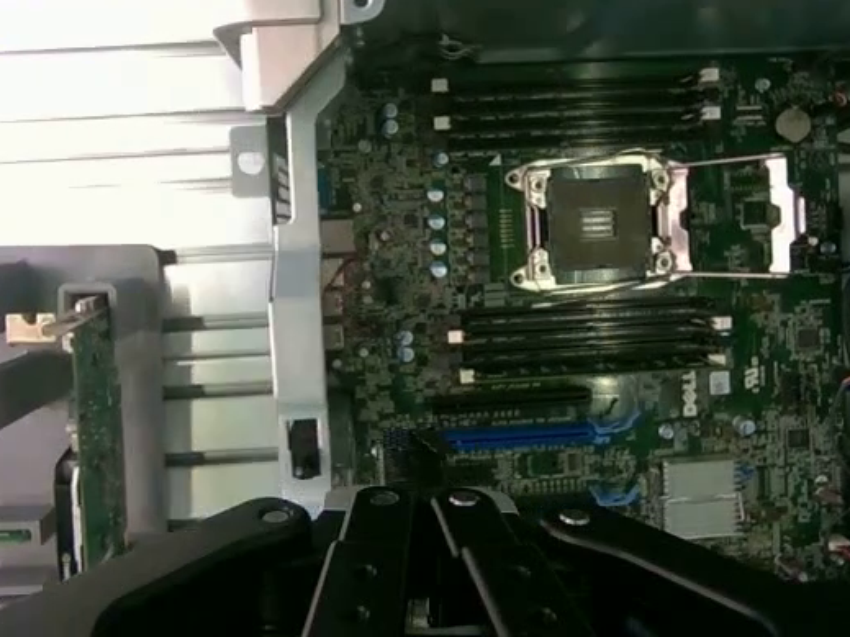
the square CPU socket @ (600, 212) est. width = 59 mm
